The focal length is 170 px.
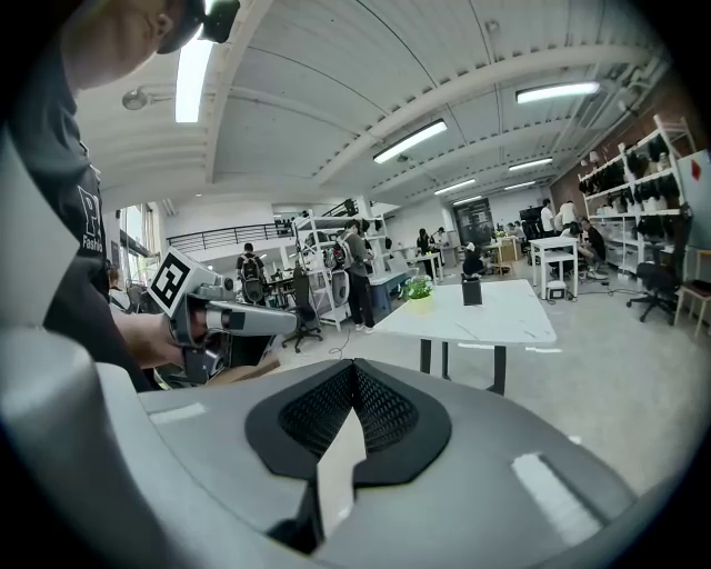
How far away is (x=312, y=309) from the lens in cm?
247.4

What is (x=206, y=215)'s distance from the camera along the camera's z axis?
18.846ft

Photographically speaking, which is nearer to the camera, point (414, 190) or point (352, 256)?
point (352, 256)

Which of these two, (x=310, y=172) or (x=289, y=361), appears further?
(x=310, y=172)

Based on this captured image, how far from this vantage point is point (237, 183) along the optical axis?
85.88 inches

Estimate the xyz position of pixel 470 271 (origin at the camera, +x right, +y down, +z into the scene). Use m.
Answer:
(2.846, -0.166, 3.717)

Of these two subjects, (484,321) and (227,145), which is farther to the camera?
(227,145)

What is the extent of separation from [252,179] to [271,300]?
2.861 meters

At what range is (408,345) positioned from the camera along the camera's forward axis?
70.56 inches

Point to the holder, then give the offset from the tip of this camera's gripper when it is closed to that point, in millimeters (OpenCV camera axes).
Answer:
(472,292), offset (554, 15, 589)

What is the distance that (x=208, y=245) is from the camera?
6056 millimetres

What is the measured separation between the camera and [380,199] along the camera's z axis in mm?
4679

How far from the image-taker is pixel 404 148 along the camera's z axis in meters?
2.046

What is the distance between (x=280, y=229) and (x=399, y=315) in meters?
9.332

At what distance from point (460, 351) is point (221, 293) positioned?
1.852 meters

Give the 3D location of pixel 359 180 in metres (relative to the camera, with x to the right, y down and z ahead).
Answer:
(0.068, -2.367, 3.715)

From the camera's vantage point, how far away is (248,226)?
285.74 inches

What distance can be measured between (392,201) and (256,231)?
6.799 meters
